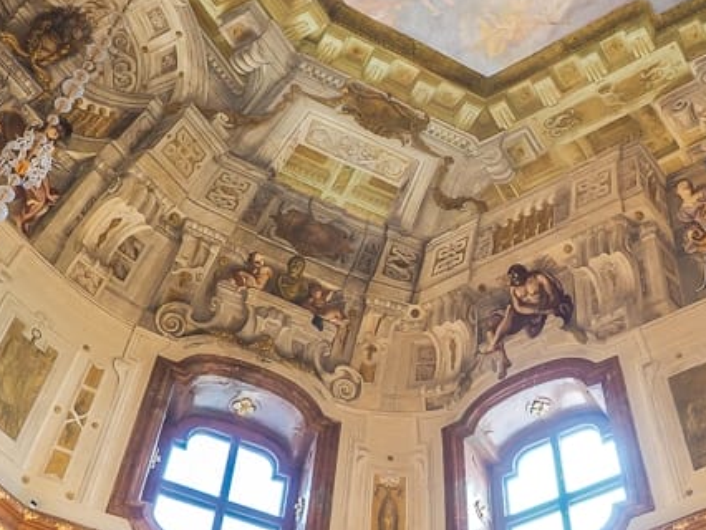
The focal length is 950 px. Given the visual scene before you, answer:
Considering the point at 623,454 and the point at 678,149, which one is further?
the point at 678,149

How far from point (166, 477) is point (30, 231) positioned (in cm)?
311

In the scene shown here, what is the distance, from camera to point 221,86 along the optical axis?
41.4 ft

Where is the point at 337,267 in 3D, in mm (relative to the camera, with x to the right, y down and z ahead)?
(-199, 25, 13072)

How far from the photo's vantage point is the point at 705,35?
12.2 m

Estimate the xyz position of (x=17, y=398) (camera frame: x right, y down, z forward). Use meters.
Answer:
(-3.28, 1.30, 9.90)

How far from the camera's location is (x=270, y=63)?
12659 mm

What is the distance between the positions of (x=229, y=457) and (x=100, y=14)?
548 centimetres

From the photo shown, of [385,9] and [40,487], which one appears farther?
[385,9]

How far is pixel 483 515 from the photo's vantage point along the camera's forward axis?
10.8 metres

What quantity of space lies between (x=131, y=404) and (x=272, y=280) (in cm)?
262

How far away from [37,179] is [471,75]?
248 inches

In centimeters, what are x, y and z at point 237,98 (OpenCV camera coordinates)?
(-152, -222, 1278)

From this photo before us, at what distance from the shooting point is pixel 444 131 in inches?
524

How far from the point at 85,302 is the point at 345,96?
4.36 meters

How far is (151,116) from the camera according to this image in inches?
474

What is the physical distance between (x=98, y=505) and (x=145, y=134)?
457cm

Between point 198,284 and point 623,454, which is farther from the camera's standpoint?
point 198,284

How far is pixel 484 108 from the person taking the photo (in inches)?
520

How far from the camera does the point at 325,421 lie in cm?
1164

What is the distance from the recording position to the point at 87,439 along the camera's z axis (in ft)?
33.5
